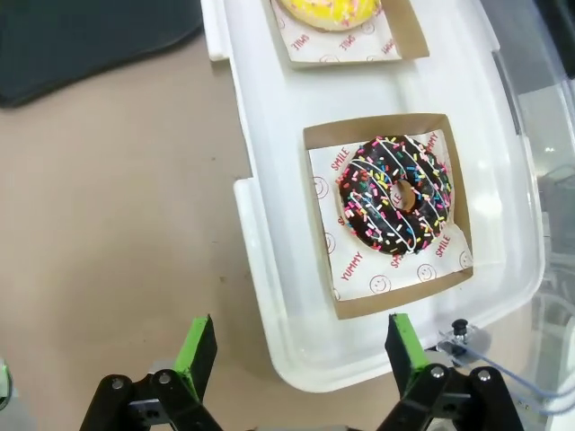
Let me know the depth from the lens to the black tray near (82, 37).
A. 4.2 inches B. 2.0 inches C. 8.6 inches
C
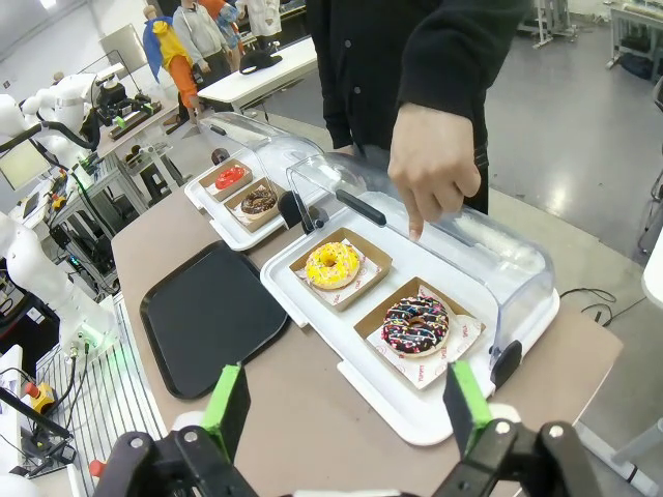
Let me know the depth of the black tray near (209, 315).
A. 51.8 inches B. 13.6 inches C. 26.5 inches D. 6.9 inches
C
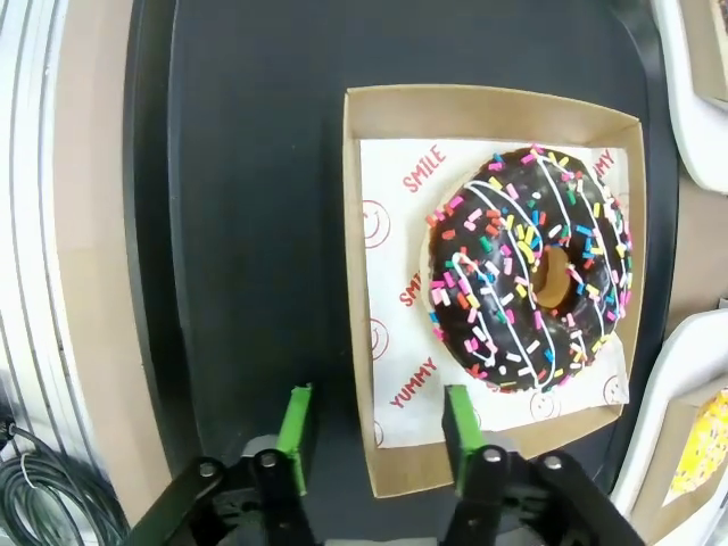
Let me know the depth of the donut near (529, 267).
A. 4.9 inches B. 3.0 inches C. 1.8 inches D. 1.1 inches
A
